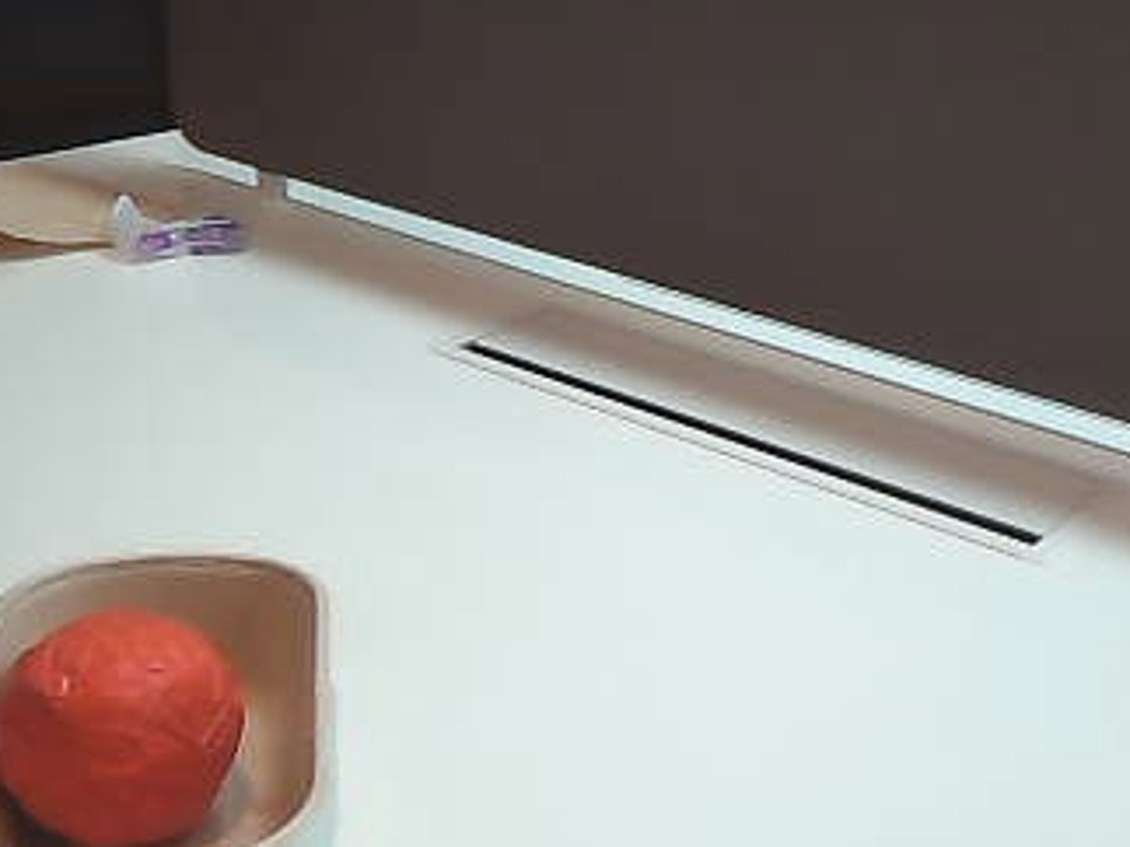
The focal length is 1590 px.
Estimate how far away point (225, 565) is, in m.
0.60
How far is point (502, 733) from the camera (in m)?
0.59
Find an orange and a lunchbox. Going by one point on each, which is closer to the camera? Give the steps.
Orange: at (113, 729), depth ≈ 47.9 cm
Lunchbox: at (274, 761), depth ≈ 55.5 cm
Compare the depths: 47.9 < 55.5
Answer: orange
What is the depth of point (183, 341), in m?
0.93
